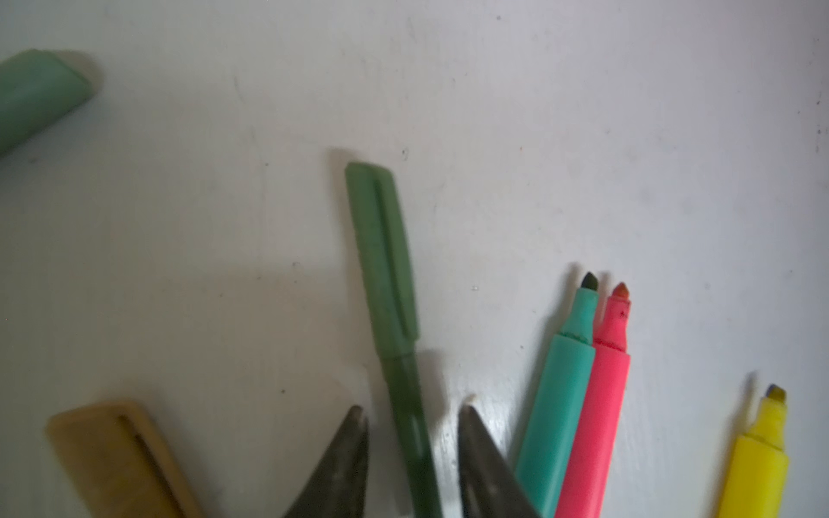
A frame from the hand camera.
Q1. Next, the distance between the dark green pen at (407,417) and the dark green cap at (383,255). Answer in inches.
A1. 2.0 inches.

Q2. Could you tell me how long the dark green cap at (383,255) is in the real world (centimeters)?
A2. 6.1 centimeters.

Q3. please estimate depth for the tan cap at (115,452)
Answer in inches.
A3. 3.0 inches.

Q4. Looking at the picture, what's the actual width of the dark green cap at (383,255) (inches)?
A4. 0.6 inches.

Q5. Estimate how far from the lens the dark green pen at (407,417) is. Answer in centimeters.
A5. 9.6 centimeters.

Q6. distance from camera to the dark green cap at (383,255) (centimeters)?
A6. 9.5 centimeters.

